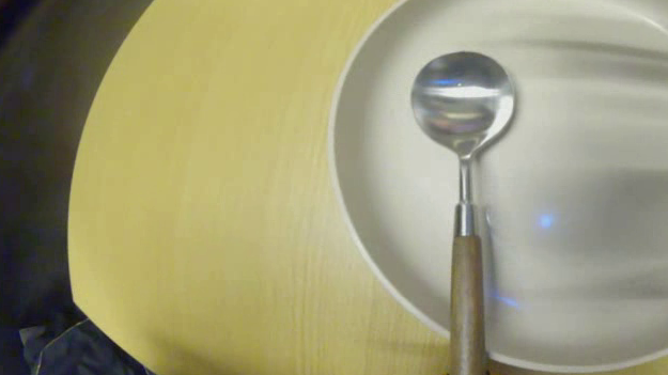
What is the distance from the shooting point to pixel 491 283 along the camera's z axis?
0.136 m

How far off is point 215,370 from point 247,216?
0.135 meters

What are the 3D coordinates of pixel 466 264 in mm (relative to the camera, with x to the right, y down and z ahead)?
(47, 32, 117)

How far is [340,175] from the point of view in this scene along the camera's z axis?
15.6 cm

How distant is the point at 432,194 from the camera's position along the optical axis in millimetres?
157

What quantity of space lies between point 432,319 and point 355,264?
65 millimetres

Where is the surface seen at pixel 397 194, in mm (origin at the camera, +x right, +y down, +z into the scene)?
(29, 4, 160)

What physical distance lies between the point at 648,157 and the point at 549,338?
108 millimetres

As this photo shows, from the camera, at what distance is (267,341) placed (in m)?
0.202

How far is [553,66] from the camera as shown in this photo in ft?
0.469

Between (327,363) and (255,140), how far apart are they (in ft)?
0.535

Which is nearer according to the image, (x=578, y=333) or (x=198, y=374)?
(x=578, y=333)

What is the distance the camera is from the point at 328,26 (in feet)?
0.740

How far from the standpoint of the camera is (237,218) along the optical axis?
22.6 cm

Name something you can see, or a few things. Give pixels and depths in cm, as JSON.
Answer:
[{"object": "round light-wood table", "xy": [230, 205], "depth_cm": 23.1}, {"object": "large empty plate", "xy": [636, 173], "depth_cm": 11.4}, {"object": "spoon", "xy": [465, 173], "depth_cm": 14.5}]

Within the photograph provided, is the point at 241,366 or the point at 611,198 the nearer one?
the point at 611,198

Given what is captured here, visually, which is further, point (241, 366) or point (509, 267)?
point (241, 366)

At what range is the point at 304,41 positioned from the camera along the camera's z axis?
9.16 inches
